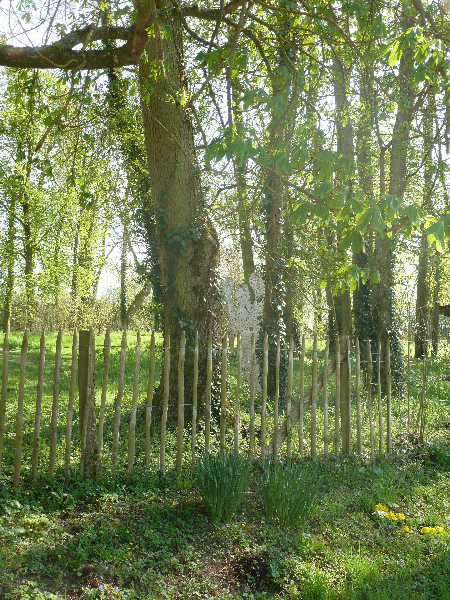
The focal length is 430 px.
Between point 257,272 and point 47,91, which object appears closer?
point 257,272

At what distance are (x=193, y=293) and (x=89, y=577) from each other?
3.55 m

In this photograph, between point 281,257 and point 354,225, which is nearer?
point 354,225

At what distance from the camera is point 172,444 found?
520cm

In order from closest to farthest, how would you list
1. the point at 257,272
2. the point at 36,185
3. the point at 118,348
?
1. the point at 257,272
2. the point at 118,348
3. the point at 36,185

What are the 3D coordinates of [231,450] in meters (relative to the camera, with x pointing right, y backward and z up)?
(0.06, -4.14, -1.45)

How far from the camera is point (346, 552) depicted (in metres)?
3.22

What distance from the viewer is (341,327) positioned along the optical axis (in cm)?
1555

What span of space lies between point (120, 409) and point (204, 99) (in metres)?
5.77

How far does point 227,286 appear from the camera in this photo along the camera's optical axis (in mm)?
12234

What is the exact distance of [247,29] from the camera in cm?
505

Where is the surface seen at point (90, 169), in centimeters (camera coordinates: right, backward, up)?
(-354, -1128, 343)

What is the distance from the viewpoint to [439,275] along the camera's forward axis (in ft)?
27.2

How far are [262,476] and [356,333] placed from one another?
6.80 metres

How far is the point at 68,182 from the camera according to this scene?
20.2ft

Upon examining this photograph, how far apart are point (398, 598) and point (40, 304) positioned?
21.3 metres

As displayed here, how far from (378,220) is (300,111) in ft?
12.1

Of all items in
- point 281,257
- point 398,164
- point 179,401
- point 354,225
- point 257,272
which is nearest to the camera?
point 354,225

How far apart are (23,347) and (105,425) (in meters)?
2.69

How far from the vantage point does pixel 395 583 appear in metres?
2.87

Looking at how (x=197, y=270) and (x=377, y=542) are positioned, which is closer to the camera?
(x=377, y=542)

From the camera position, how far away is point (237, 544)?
3234mm

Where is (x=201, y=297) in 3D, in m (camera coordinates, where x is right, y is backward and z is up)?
(-0.32, -5.73, 0.04)
